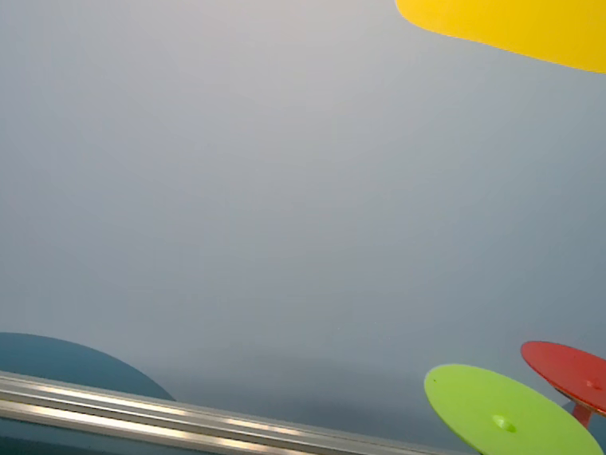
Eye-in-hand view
Which object, the point at (82, 180) or the point at (349, 338), has more distance to the camera?
Answer:
the point at (349, 338)
Which is more close to camera, the point at (304, 306) or the point at (248, 96)?
Answer:
the point at (248, 96)
depth of the point at (603, 172)
In cm, please.
Answer:
approximately 62.4 cm
Depth to the point at (324, 190), please. In cm, please.
Answer:
approximately 55.2 cm
Does the point at (450, 141) fall at a range of less than 30 cm from the camera? (Y/N)
Answer:
N
How far apart are the point at (450, 141) and the point at (603, 172) in real space, point to point (cm)?
Answer:
approximately 16.1 cm
